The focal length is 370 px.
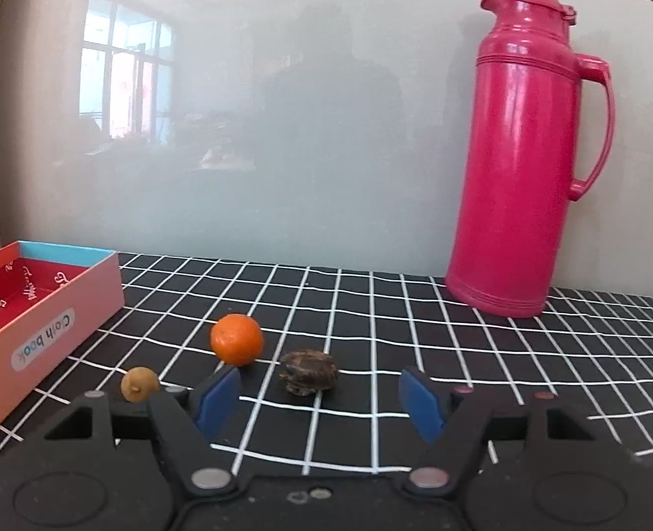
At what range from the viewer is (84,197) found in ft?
1.641

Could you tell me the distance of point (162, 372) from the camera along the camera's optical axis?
0.252 m

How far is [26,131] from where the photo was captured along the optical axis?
1.521 ft

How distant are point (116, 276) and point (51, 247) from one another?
10.5 centimetres

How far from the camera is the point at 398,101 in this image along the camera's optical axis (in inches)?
16.90

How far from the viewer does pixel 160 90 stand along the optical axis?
0.441 meters

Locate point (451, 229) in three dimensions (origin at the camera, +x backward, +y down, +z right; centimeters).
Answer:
(-47.7, -4.9, 16.7)

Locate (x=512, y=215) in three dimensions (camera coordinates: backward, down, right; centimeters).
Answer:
(-35.5, -5.5, 19.7)

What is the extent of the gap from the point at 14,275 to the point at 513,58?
0.602 metres

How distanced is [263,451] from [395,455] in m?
0.079

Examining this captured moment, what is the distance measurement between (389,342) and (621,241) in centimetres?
45.3

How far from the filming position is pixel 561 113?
0.305 metres

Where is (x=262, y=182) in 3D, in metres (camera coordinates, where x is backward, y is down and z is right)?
(-0.477, -0.111, -0.084)

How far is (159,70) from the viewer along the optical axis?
1.414 ft

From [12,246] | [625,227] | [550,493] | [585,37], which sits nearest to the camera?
[550,493]

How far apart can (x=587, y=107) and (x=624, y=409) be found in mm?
407

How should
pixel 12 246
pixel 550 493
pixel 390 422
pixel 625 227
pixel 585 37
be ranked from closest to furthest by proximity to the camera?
pixel 550 493 < pixel 390 422 < pixel 12 246 < pixel 585 37 < pixel 625 227

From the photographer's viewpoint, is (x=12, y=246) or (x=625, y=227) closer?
(x=12, y=246)

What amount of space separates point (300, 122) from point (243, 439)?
378mm

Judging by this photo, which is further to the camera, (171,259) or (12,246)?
(171,259)

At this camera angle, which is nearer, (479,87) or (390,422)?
(390,422)

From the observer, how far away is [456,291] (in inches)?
16.42

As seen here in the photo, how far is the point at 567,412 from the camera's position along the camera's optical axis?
7.1 cm
